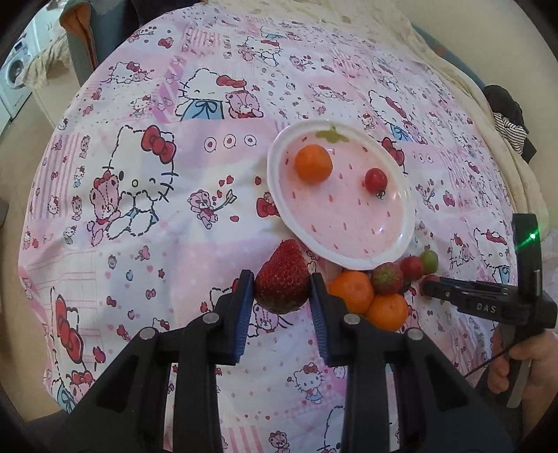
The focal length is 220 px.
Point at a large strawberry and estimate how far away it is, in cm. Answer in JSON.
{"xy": [283, 275], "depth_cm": 10.7}
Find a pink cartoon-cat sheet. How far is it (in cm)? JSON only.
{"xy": [146, 195], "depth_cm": 18.0}
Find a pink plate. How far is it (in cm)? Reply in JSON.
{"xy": [276, 195], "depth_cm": 20.0}
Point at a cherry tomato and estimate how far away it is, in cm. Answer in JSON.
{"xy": [376, 179], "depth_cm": 24.9}
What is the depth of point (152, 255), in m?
0.148
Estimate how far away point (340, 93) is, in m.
0.322
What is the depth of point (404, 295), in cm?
21.2
